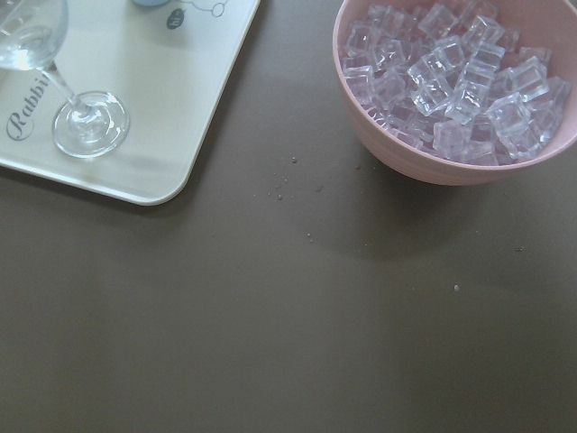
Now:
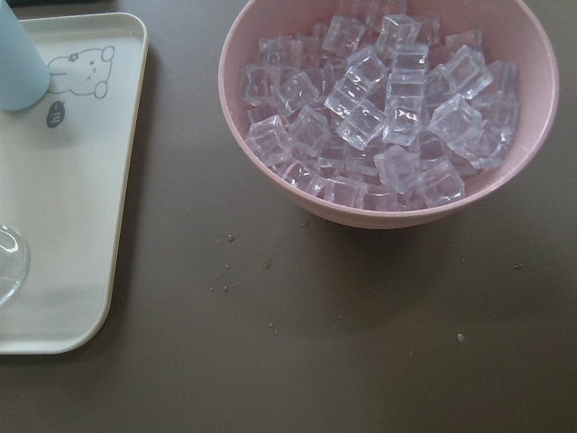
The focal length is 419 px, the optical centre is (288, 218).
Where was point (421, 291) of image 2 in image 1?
[436, 245]
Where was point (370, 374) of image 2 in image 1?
[378, 293]
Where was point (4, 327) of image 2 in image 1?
[97, 174]
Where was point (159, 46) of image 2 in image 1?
out of view
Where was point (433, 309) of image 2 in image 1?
[441, 261]
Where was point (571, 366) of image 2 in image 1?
[536, 334]
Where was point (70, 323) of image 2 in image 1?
[151, 186]
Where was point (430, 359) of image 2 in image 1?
[428, 296]
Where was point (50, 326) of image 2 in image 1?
[134, 183]
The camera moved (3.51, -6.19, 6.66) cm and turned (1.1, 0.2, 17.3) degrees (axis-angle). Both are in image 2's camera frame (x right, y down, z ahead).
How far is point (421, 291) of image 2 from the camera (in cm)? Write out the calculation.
In image 1: (436, 245)
Lens distortion: small
Without the rotation = (436, 245) rotated by (-1.1, -0.2, -17.3) degrees = (437, 208)
Disparity in y = 208 - 291 = -83 px
Pixels from centre = 208 - 218 = -10 px
Depth = (focal length * move down - pixels from centre * move ahead) / disparity = (419 * (-6.19) - (-10) * 6.66) / (-83) = (-2593.61 - (-66.6)) / (-83) = -2527.01 / (-83) = 30.4 cm
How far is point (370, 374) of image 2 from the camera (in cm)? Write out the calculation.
In image 1: (378, 293)
Lens distortion: small
Without the rotation = (378, 293) rotated by (-1.1, -0.2, -17.3) degrees = (396, 271)
Disparity in y = 271 - 374 = -103 px
Pixels from centre = 271 - 218 = 53 px
Depth = (focal length * move down - pixels from centre * move ahead) / disparity = (419 * (-6.19) - 53 * 6.66) / (-103) = (-2593.61 - 352.98) / (-103) = -2946.59 / (-103) = 28.6 cm
